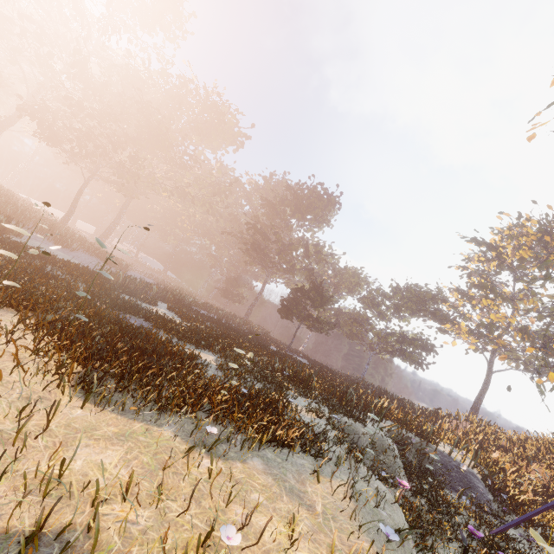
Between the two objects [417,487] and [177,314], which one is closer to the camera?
[417,487]

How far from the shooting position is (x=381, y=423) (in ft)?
44.7

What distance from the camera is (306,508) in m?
3.92

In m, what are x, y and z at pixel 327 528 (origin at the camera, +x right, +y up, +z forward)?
(0.68, -3.37, 3.72)

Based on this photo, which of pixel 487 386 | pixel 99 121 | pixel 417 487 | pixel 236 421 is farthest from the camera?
pixel 487 386

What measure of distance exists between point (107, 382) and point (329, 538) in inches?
166

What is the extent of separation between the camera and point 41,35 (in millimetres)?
30422

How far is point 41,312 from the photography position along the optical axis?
6430mm

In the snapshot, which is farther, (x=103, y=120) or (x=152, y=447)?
(x=103, y=120)

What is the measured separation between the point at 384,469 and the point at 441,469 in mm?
5438

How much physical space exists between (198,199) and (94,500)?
172 feet

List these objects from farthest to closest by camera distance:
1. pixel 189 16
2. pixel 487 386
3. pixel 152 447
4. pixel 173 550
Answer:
pixel 189 16
pixel 487 386
pixel 152 447
pixel 173 550

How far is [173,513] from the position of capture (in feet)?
9.62

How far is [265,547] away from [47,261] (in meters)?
15.6

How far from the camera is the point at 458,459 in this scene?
14438mm

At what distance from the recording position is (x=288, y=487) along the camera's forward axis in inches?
166

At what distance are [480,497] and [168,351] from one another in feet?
48.6

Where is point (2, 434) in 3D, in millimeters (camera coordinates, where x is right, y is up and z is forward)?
(-2951, -1696, 2975)

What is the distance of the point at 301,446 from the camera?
19.0 ft

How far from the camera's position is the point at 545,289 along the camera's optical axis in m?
33.8

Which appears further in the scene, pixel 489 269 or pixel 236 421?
pixel 489 269

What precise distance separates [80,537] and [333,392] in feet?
47.4

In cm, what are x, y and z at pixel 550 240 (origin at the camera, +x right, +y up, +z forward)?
(3479, 469, 3528)
